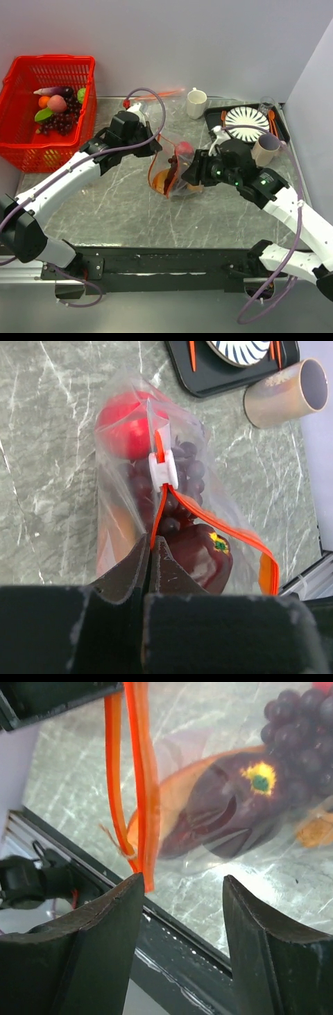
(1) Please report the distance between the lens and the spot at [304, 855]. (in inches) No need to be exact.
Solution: 12
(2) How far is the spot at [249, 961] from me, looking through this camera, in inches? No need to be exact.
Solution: 3
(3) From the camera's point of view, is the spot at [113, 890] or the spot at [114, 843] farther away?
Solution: spot at [114, 843]
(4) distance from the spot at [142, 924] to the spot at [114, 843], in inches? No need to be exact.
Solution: 6
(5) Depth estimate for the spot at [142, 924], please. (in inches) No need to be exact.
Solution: 19
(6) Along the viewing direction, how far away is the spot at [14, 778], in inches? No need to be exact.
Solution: 28
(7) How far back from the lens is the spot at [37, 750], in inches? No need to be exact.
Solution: 26
